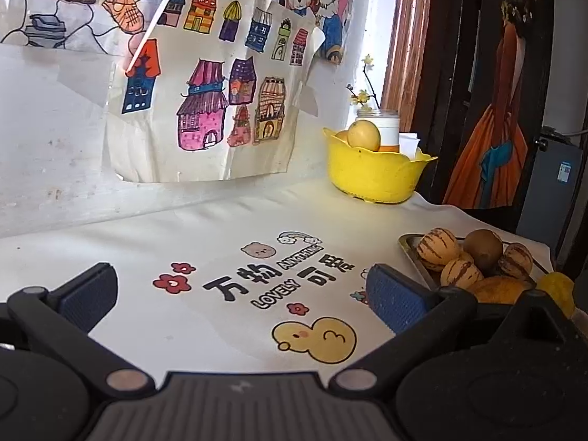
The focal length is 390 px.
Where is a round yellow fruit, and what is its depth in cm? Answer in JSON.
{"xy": [362, 133], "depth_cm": 60.5}
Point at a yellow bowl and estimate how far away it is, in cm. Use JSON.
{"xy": [370, 176], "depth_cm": 62.5}
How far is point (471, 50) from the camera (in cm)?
90.6
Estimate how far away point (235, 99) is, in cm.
50.5
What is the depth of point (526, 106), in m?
1.15
